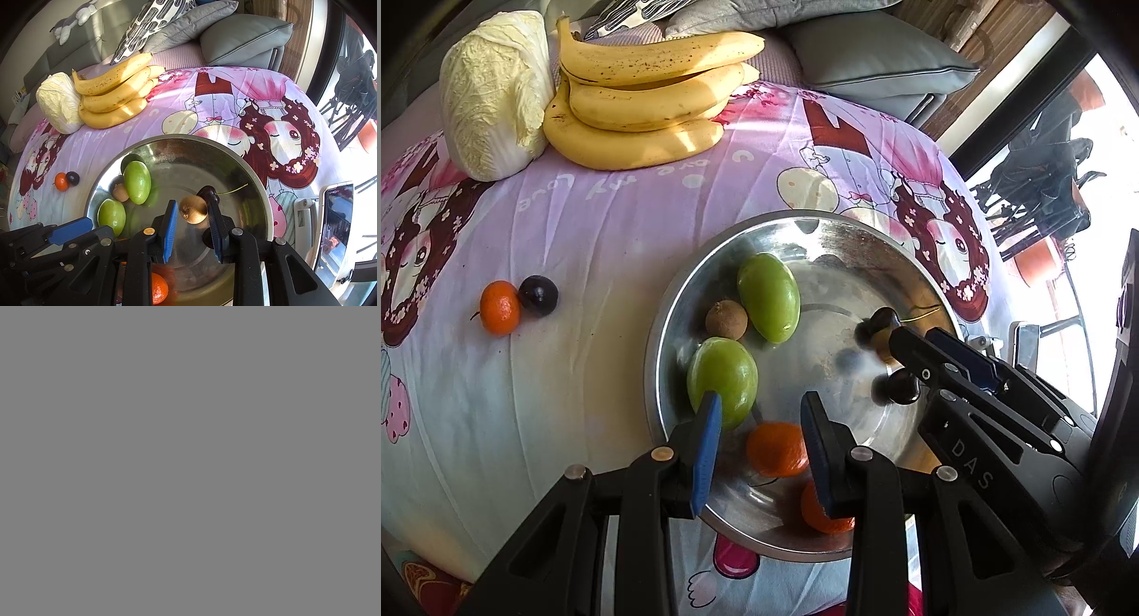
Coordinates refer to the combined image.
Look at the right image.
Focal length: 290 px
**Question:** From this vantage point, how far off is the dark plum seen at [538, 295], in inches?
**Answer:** around 5.7 inches

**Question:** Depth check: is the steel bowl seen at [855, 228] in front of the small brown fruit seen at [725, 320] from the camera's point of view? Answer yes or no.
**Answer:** no

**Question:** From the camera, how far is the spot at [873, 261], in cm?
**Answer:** around 21.7 centimetres

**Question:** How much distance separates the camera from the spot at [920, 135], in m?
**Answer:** around 0.359 metres

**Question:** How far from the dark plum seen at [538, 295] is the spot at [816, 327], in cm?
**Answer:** around 19.2 centimetres

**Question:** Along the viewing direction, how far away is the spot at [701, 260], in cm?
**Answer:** around 16.6 centimetres

